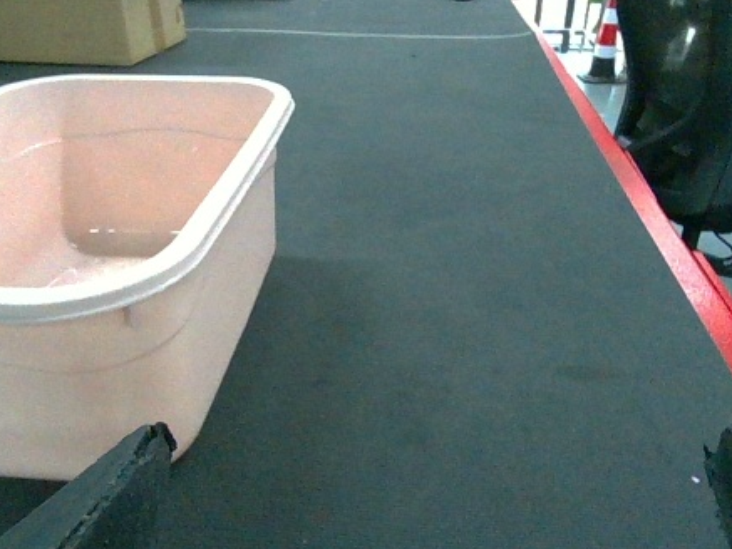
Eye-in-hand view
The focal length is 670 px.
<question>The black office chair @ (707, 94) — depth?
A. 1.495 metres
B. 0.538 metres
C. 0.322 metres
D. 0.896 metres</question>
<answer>A. 1.495 metres</answer>
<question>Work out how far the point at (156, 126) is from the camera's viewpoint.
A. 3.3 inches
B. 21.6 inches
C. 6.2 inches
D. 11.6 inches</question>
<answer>B. 21.6 inches</answer>
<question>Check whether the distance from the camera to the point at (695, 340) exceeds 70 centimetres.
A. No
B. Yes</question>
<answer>A. No</answer>
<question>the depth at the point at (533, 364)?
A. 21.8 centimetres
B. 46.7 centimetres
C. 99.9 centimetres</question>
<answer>B. 46.7 centimetres</answer>
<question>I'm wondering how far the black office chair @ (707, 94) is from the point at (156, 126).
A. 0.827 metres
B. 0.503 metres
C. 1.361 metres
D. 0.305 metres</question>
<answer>C. 1.361 metres</answer>
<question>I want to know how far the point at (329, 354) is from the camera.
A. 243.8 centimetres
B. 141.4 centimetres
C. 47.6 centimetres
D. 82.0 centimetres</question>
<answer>C. 47.6 centimetres</answer>
